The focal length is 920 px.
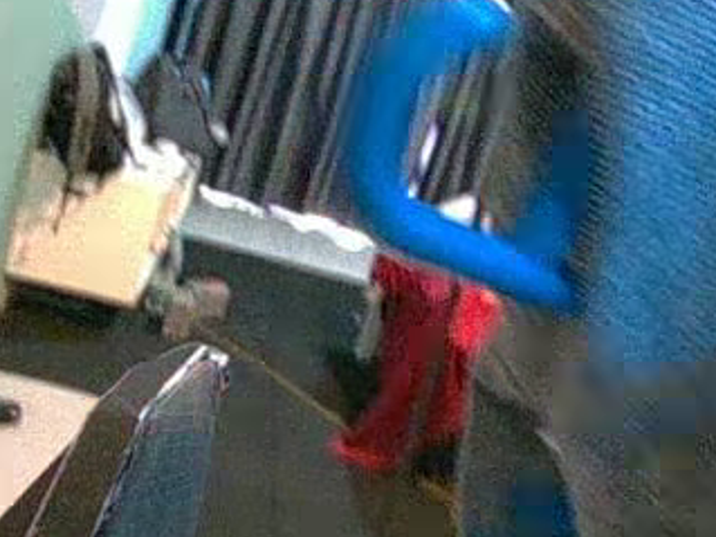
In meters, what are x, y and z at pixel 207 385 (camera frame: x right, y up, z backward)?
(-0.018, -0.014, -0.113)

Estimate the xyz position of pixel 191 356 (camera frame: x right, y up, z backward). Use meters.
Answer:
(-0.019, -0.010, -0.109)

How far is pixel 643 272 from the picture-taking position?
10.1 cm

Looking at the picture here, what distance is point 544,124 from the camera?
10.5cm

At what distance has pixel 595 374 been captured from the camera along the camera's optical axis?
0.107m

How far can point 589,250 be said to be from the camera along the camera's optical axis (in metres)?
0.100

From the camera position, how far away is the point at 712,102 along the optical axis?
9.6 centimetres

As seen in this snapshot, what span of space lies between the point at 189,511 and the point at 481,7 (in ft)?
0.207

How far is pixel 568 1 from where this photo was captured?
10.0 cm

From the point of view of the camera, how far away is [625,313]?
10.3cm

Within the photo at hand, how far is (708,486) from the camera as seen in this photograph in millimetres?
114

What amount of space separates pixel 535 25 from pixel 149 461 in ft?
0.209

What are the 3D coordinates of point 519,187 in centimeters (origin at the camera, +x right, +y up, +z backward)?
(1.9, 1.0, -10.7)

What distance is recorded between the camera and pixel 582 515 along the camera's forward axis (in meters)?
0.126
